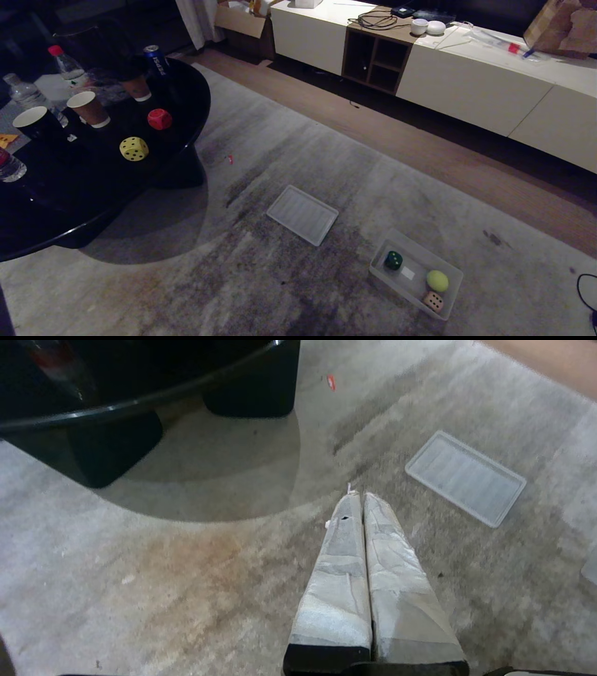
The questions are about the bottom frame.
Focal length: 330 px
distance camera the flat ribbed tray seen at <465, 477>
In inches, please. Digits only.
34.1

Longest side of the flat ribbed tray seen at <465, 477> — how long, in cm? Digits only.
27.6

